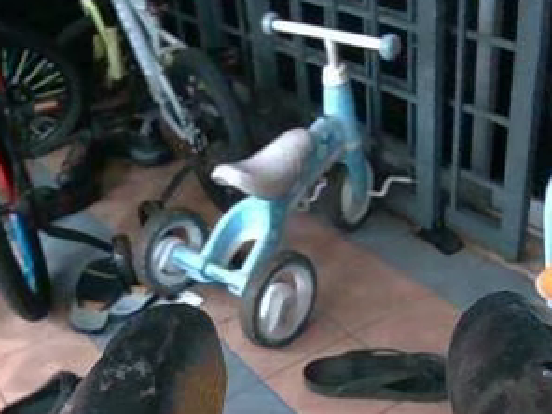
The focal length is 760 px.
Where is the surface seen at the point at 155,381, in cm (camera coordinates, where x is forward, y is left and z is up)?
(7.4, 1.2, -1.7)

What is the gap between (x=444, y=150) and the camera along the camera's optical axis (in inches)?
58.04

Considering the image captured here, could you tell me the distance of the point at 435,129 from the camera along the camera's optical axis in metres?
1.44

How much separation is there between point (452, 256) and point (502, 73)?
0.35 m

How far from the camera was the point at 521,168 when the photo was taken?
4.332 feet

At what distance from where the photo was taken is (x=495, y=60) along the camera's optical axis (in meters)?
1.33

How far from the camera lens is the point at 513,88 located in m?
1.29

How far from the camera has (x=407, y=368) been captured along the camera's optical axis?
1193 mm

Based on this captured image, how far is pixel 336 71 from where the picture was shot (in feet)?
4.75

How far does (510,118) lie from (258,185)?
442 mm

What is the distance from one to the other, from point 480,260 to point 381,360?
34.5 centimetres

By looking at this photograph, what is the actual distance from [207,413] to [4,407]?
49.35 inches

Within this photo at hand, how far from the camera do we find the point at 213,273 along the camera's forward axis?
4.560 feet

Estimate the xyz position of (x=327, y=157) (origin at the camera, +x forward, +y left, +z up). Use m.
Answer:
(1.457, -0.100, 0.090)

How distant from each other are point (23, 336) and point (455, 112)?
90.7cm

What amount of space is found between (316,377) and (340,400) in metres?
0.05

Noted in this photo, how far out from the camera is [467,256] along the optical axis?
4.774ft

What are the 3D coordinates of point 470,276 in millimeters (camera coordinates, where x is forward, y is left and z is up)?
(1402, -364, -130)
